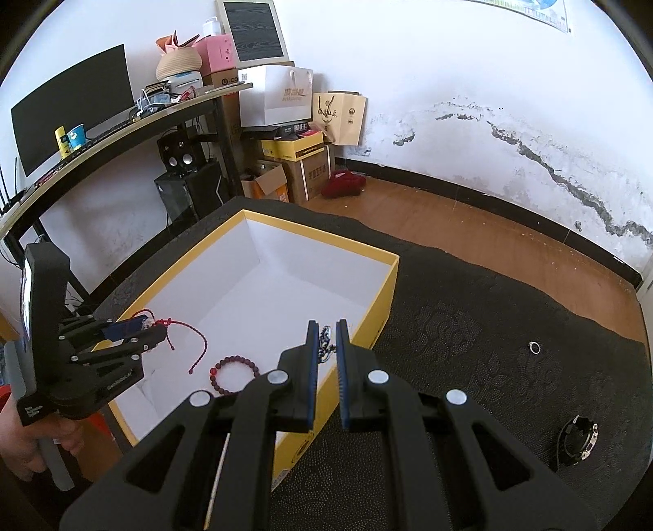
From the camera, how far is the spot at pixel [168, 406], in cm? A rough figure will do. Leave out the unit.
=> 24
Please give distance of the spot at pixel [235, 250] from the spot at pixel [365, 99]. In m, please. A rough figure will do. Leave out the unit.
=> 1.37
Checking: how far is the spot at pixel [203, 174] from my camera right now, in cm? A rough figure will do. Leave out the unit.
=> 95
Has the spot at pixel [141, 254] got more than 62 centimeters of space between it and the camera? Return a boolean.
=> true
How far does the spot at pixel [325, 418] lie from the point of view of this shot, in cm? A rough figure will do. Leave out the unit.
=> 23
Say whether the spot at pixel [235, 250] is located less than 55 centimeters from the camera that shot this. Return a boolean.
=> true
